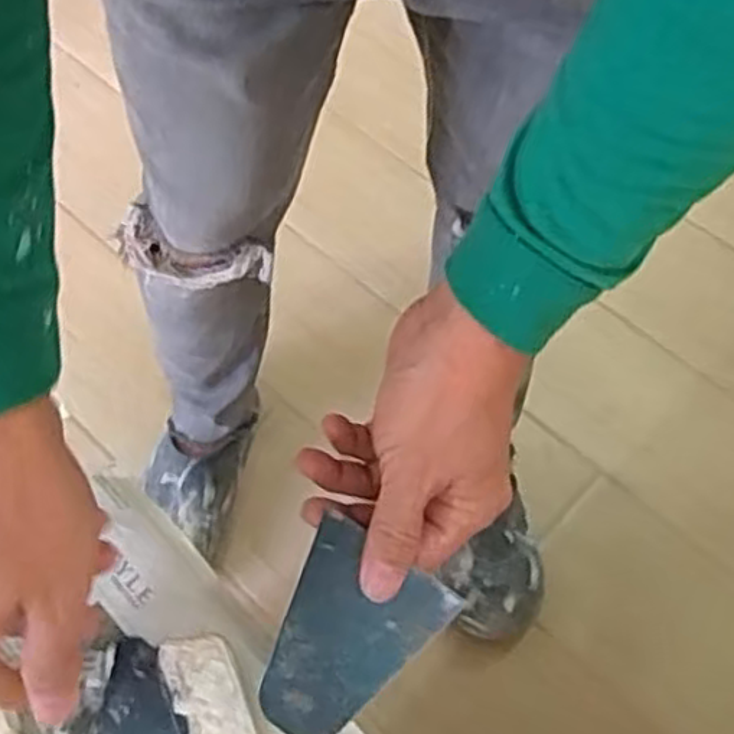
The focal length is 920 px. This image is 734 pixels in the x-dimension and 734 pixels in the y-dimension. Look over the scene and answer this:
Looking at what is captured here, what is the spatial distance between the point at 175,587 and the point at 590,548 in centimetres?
75.2

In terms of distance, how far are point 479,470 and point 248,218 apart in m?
0.309

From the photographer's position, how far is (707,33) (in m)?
0.348

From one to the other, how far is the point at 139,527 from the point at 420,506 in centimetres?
15.9

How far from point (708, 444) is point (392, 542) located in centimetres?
89.8

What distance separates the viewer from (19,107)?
1.072 feet

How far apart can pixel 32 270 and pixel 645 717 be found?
0.899 metres

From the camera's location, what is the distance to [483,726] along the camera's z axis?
1041 mm

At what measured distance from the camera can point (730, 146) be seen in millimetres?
365

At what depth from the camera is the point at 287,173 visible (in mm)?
667

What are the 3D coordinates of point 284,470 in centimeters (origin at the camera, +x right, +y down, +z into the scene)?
(-10.3, 12.5, 110.5)

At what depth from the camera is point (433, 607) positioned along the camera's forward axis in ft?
1.461

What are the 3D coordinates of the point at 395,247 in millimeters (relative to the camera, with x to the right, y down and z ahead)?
(32, -157, 1220)

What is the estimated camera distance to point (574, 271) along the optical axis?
392 millimetres

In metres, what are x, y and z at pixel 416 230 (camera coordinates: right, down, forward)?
(0.059, -0.180, 1.229)

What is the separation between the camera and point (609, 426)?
122.7cm

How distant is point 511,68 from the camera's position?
0.645 metres
